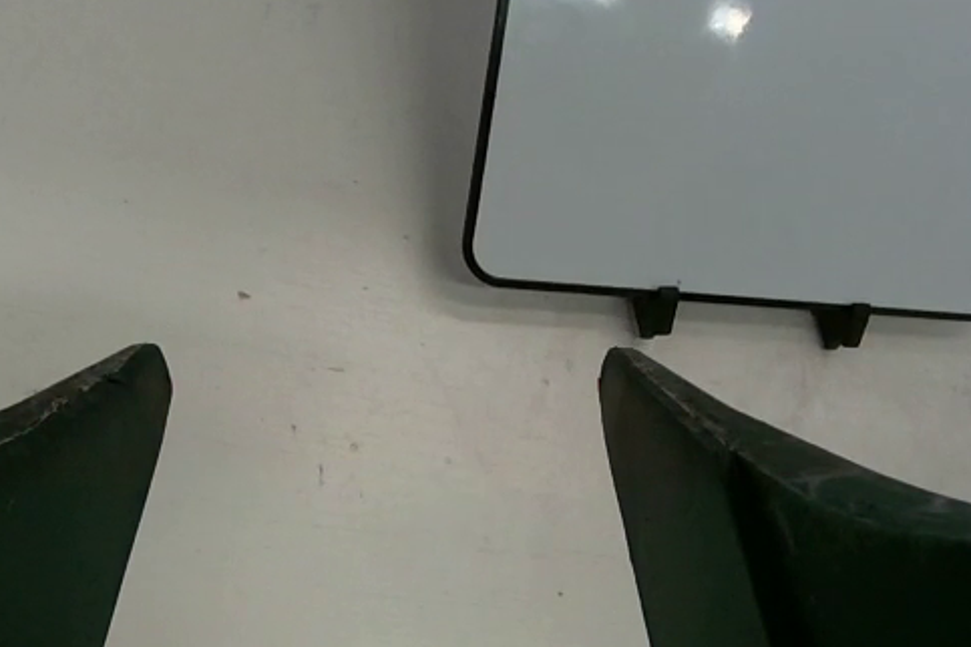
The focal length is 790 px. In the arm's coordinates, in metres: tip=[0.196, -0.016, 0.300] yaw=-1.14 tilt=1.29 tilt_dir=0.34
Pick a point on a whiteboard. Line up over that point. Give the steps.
Whiteboard: pixel (779, 77)
Where the gripper would land: (243, 514)
Error right in the image ≈ 0.283 m
Error up in the image ≈ 0.246 m
Image right, in the arm's axes = (cos(yaw), sin(yaw)) = (cos(-1.14), sin(-1.14)) = (0.418, -0.909)
Image up, in the arm's axes = (-sin(yaw), cos(yaw)) = (0.909, 0.418)
Move = error right × image right + error up × image up = 0.283 × (0.418, -0.909) + 0.246 × (0.909, 0.418) = (0.342, -0.154) m
Goal = tip + move = (0.196, -0.016) + (0.342, -0.154) = (0.538, -0.170) m
Distance to move = √(0.342² + (-0.154)²) = 0.375 m
Lined up before moving (within 0.02 m)? 0.375 ≥ 0.02, so no
